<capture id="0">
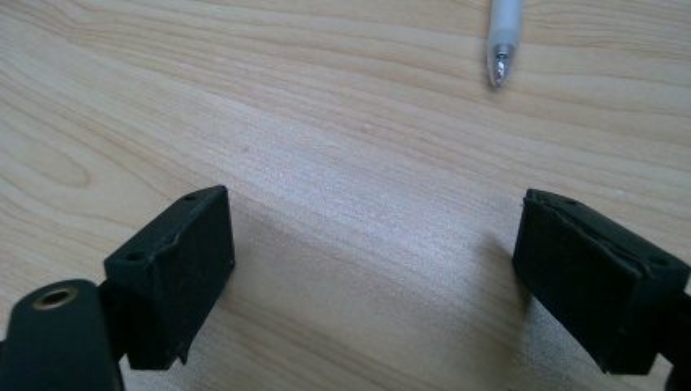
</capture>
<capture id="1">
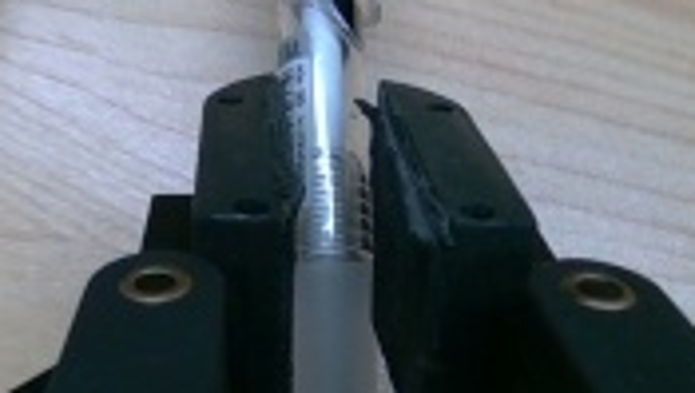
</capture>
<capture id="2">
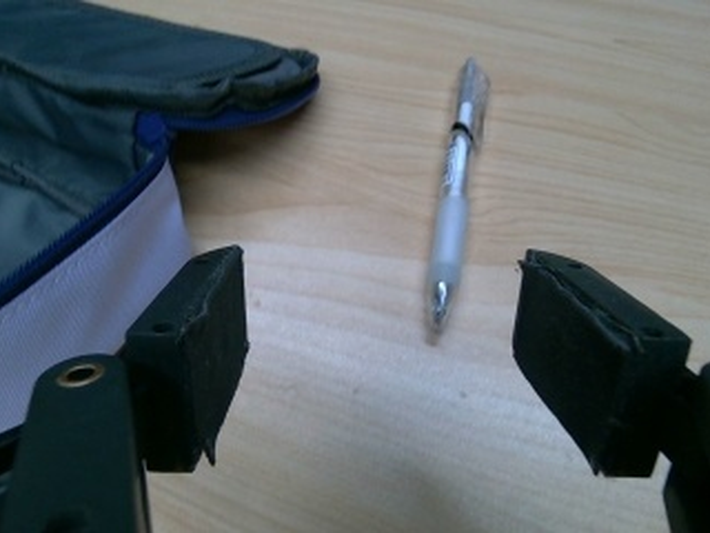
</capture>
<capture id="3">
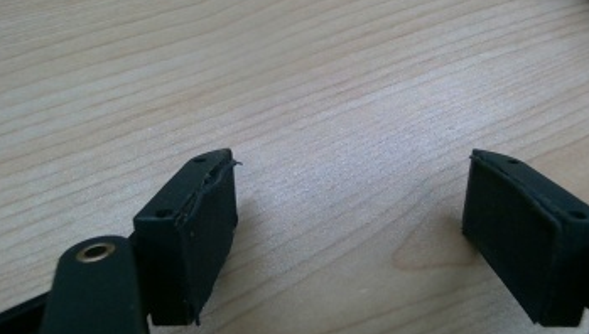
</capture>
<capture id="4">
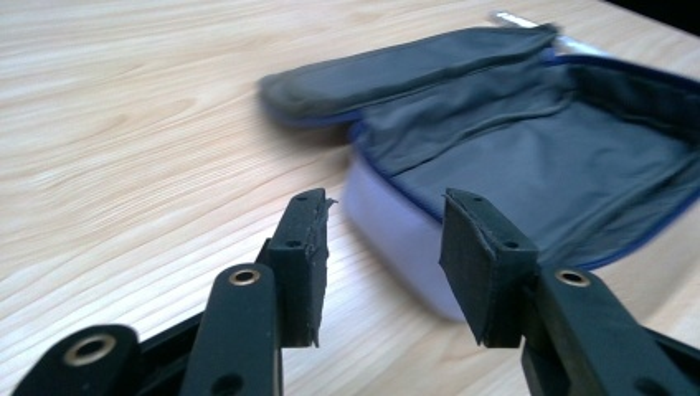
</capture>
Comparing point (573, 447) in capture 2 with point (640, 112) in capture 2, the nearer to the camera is point (573, 447) in capture 2.
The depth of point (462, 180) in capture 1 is 84 millimeters.
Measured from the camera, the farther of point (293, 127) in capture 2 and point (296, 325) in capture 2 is point (293, 127) in capture 2.
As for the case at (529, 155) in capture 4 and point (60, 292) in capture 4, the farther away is the case at (529, 155) in capture 4.
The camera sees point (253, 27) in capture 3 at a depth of 147 millimeters.
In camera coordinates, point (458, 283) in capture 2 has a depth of 163 millimeters.
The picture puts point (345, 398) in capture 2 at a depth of 150 millimeters.
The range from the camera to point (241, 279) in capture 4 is 70 millimeters.
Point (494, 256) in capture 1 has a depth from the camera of 78 millimeters.
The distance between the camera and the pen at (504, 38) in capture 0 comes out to 129 millimeters.
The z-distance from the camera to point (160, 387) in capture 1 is 61 millimeters.
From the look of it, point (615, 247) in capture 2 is 183 millimeters from the camera.
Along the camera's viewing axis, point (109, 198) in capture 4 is 187 millimeters out.
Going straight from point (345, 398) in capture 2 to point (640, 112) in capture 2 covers 192 millimeters.
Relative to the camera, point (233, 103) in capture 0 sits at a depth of 127 millimeters.
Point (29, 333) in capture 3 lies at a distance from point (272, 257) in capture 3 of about 56 millimeters.
